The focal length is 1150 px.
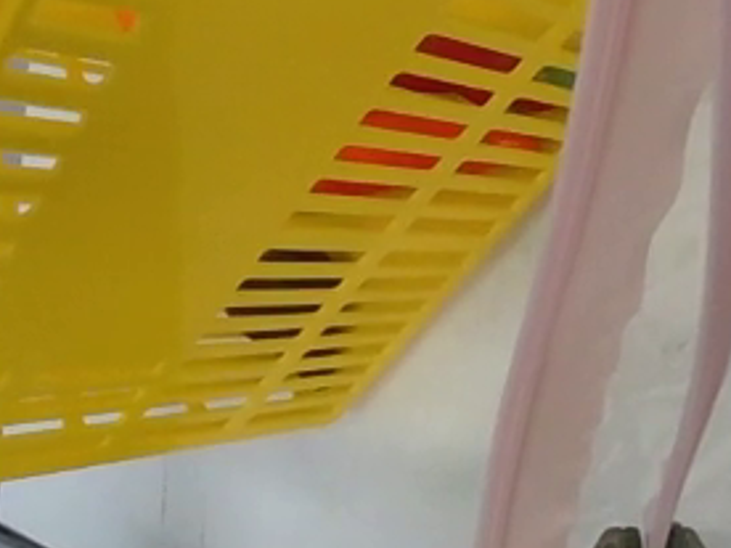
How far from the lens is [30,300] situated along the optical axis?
0.35 meters

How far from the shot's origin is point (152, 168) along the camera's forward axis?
1.076 feet

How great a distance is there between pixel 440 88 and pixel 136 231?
0.10m

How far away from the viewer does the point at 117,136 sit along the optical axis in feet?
1.02

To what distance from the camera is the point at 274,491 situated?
56.9 centimetres

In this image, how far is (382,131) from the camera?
0.36 m

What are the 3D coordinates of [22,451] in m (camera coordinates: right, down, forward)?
(-0.111, 0.060, 0.412)

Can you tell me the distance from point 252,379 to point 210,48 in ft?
0.60

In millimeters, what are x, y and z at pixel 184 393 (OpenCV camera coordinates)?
(-64, 43, 437)

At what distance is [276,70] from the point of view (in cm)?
31.8

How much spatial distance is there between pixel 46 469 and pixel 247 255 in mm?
113

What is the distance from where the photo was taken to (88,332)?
0.38 m

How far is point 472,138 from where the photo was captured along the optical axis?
0.38 metres

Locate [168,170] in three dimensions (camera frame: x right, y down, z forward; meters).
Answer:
(-0.051, -0.027, 0.332)

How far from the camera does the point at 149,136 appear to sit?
317 mm

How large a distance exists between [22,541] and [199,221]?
0.51 m
